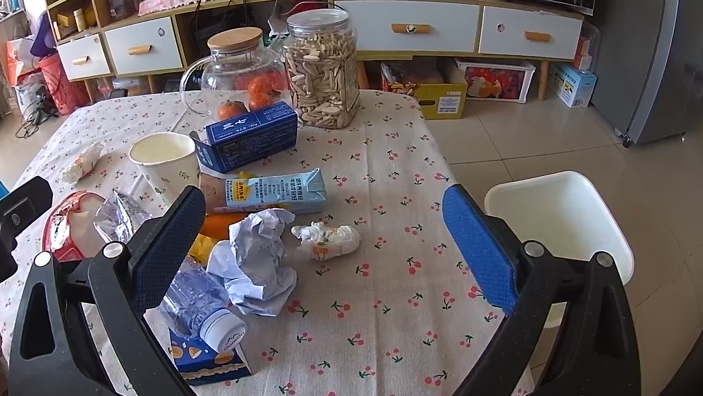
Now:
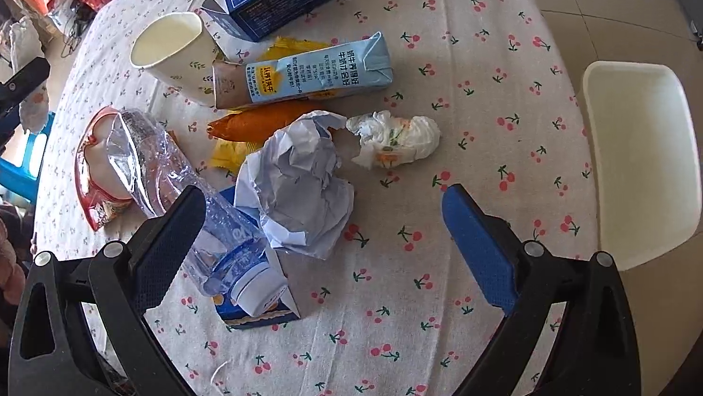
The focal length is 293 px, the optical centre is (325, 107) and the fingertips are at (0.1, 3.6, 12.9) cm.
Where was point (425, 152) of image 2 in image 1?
[349, 248]
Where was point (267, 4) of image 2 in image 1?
[239, 144]
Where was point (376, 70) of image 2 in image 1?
[315, 191]
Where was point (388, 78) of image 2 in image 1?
[323, 198]
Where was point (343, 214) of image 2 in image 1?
[289, 285]
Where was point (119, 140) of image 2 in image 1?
[109, 211]
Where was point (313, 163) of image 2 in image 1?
[271, 242]
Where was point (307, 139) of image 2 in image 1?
[270, 220]
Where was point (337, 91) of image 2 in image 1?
[287, 205]
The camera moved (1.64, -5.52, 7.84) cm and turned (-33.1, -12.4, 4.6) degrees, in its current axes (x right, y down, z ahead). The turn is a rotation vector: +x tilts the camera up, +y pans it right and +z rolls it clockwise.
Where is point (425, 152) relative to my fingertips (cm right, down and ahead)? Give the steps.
In image 1: (349, 248)
Lens distortion: too large to triangulate
Depth ≈ 17.7 cm
Right of the camera ≈ 6.4 cm
Down from the camera ≈ 2.9 cm
Offset = (right, down, depth) - fingertips = (6.4, 2.9, 17.7) - (0.1, 3.6, 12.9) = (6.3, -0.7, 4.8) cm
Between the fingers? no
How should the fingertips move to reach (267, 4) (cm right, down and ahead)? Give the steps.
In image 1: (239, 144)
Lens distortion: too large to triangulate
Depth ≈ 23.8 cm
Right of the camera ≈ -5.0 cm
Down from the camera ≈ -8.9 cm
Offset = (right, down, depth) - fingertips = (-5.0, -8.9, 23.8) - (0.1, 3.6, 12.9) = (-5.1, -12.5, 10.9) cm
Between the fingers? no
